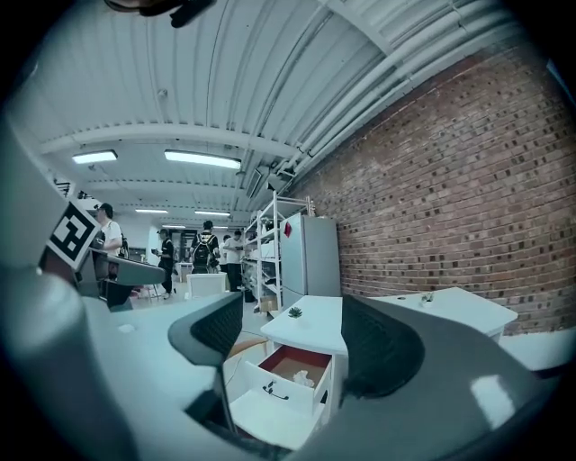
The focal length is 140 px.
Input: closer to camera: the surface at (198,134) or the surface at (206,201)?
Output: The surface at (198,134)
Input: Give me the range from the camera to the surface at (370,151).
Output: 1.18 metres
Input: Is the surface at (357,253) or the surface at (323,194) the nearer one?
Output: The surface at (357,253)
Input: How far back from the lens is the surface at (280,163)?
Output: 2.23 metres
